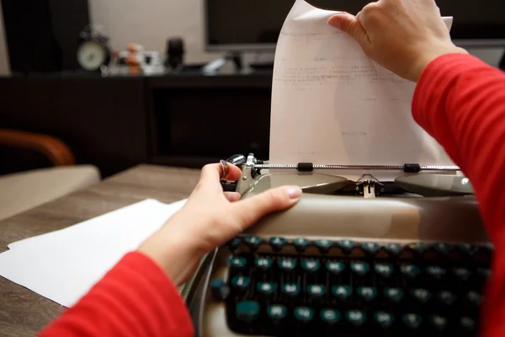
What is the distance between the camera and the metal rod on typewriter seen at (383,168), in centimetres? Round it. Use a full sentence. The metal rod on typewriter seen at (383,168) has a depth from the camera of 71 centimetres.
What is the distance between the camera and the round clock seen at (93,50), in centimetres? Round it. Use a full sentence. The round clock seen at (93,50) has a depth from the camera of 161 centimetres.
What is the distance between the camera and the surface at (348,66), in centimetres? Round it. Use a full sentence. The surface at (348,66) has a depth from the camera of 70 centimetres.
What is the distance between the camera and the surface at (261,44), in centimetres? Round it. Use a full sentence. The surface at (261,44) has a depth from the camera of 149 centimetres.
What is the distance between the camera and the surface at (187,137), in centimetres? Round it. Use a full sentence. The surface at (187,137) has a depth from the camera of 153 centimetres.
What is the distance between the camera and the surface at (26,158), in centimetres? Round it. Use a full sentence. The surface at (26,158) has a depth from the camera of 152 centimetres.
